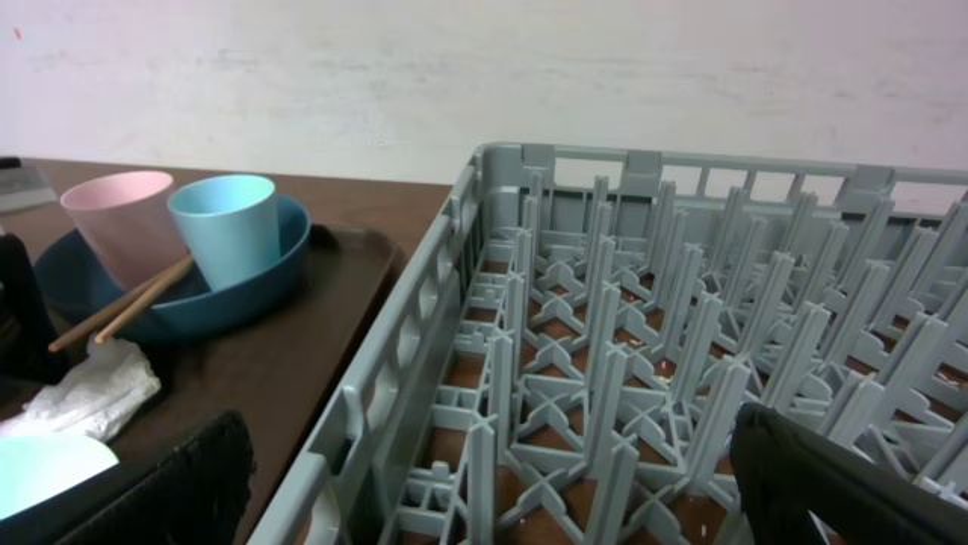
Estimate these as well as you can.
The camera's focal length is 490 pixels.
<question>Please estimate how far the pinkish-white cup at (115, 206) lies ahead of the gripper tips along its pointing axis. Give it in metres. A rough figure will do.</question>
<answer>0.26 m</answer>
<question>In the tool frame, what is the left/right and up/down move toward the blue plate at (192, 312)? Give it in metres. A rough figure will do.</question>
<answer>0.20 m left, 0.09 m down</answer>
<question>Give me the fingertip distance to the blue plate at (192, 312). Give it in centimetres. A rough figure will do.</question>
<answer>31 cm</answer>
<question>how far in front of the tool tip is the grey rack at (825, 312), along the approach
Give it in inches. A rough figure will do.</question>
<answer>6 in</answer>
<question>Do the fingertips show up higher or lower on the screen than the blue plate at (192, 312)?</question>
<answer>Lower</answer>
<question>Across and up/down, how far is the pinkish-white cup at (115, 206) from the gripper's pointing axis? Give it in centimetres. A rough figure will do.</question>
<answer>26 cm left, 3 cm down</answer>
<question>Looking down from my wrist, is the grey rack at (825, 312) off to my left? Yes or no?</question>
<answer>No</answer>
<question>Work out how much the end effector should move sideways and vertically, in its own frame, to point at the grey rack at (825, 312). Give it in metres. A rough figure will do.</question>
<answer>0.18 m right, 0.05 m down</answer>
